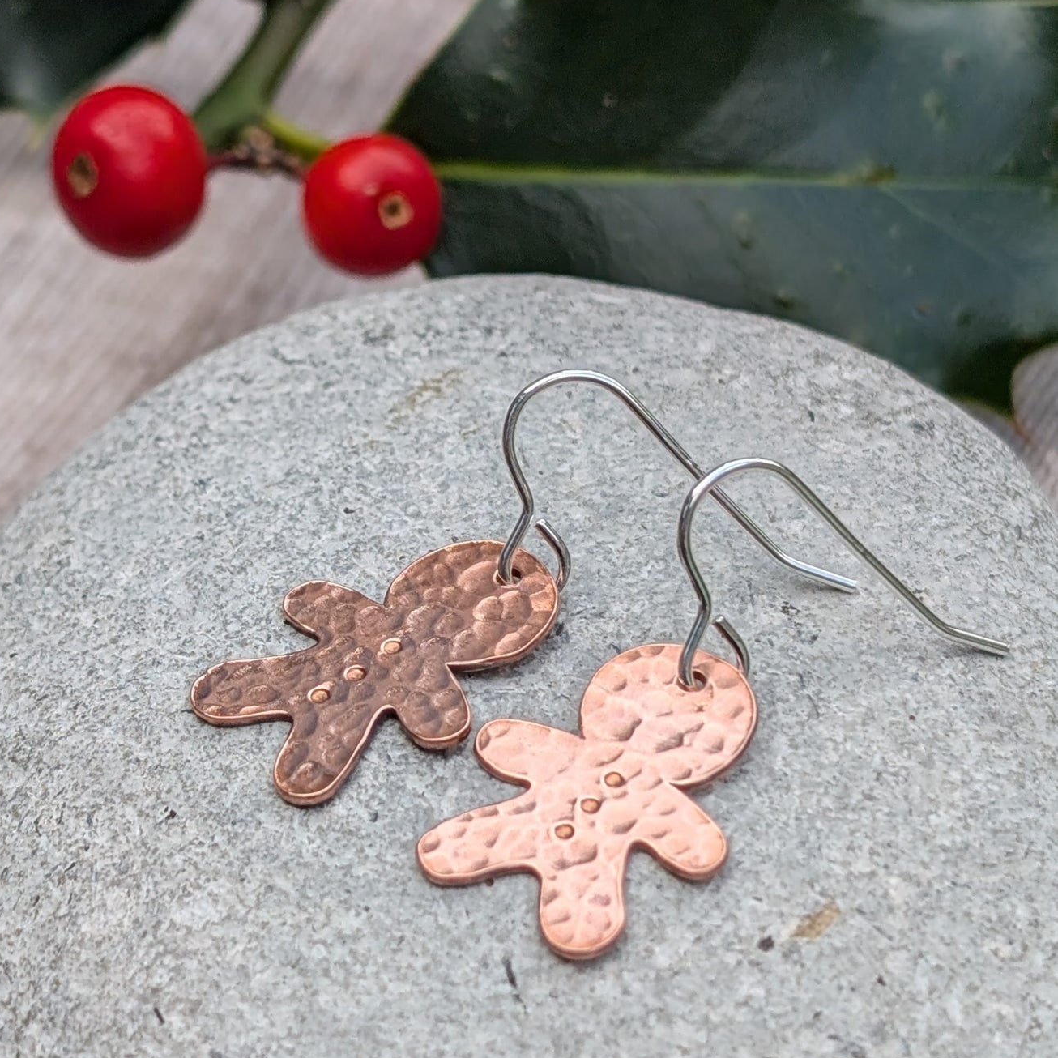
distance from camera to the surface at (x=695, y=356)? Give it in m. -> 0.129 m
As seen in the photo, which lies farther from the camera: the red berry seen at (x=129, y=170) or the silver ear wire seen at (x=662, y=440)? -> The red berry
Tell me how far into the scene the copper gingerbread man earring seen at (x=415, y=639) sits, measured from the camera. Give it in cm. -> 11.4 cm
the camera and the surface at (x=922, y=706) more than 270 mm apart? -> No
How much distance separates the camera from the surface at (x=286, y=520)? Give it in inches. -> 4.8 in
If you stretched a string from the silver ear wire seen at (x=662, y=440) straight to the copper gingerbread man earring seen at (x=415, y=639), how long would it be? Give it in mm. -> 17 mm
